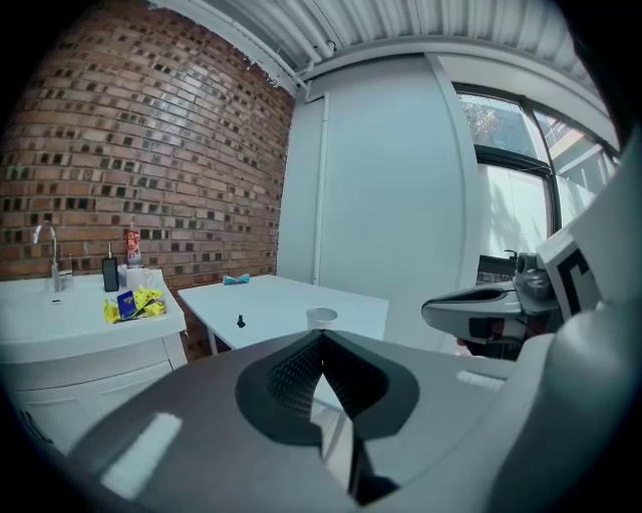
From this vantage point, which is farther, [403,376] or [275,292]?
[275,292]

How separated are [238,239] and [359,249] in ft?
2.641

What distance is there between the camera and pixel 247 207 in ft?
3.177

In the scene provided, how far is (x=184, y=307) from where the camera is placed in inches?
25.07

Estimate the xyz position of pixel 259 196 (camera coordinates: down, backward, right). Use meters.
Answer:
(-0.435, -1.044, -0.456)

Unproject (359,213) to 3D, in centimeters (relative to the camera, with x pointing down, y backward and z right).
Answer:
(-26.5, -93.5, 25.2)

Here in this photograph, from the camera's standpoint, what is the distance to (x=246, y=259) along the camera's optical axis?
1.013 m

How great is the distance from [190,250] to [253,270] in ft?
1.554

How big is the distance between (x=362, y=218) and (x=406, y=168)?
16.72 inches

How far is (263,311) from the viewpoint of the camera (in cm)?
49.0

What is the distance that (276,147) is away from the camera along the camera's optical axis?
1.100 metres

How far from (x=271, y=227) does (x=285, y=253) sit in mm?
244

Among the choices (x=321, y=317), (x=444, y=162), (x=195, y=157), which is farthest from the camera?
(x=444, y=162)

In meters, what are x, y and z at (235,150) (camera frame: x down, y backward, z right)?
(-0.688, -0.801, -0.560)

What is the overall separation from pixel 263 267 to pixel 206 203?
619 millimetres

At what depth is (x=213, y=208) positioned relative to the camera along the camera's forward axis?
0.761 m

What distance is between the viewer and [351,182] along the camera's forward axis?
0.949 m

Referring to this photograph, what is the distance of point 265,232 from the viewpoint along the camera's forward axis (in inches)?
44.99

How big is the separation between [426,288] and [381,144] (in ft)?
3.138

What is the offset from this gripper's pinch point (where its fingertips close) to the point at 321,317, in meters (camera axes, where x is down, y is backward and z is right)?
(0.100, -0.245, -0.005)

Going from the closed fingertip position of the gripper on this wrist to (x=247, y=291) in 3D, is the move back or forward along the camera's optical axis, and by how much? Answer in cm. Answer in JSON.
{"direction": "forward", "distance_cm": 55.8}

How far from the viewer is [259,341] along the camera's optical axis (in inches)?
12.92

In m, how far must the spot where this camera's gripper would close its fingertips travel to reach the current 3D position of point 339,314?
0.450

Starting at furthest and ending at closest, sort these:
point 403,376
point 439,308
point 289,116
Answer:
1. point 289,116
2. point 439,308
3. point 403,376

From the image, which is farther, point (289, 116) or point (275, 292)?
point (289, 116)

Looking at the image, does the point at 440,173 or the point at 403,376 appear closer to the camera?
the point at 403,376

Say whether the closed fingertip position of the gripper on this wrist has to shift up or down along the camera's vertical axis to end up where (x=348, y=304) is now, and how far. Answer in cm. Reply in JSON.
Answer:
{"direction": "down", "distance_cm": 15.9}
